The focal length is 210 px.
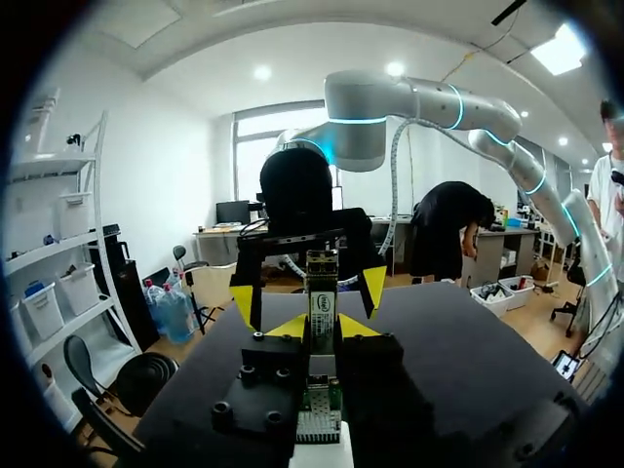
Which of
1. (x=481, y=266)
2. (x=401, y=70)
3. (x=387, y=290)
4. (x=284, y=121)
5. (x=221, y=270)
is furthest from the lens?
(x=284, y=121)

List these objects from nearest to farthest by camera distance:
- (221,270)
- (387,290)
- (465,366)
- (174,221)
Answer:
1. (465,366)
2. (387,290)
3. (221,270)
4. (174,221)

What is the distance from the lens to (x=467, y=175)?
237.5cm

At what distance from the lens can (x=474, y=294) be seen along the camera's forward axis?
4.569 feet

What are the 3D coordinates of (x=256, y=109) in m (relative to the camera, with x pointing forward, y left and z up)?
(2.763, 1.060, 2.111)

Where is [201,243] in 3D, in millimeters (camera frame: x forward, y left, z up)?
(2545, 1698, -66)

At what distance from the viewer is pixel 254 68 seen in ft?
5.30

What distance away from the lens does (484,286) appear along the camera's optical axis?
147.4 centimetres

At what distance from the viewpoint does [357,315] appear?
1.515 ft

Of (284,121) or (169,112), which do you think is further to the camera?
(284,121)

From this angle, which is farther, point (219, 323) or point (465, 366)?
point (219, 323)

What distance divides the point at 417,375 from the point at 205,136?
3568 millimetres

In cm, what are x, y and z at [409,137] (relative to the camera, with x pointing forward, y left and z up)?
(257.8, -130.7, 149.0)

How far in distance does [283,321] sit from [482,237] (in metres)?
1.79

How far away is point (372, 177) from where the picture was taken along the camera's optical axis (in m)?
2.79

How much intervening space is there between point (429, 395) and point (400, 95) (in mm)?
451

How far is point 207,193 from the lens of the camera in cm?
277.9

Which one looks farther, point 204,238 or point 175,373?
point 204,238

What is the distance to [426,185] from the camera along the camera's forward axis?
8.748ft

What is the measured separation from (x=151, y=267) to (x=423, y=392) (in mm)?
2435

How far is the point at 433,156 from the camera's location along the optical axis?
2.56 meters

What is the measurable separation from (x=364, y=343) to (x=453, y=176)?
10.302ft

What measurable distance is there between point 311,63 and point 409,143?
1.77m
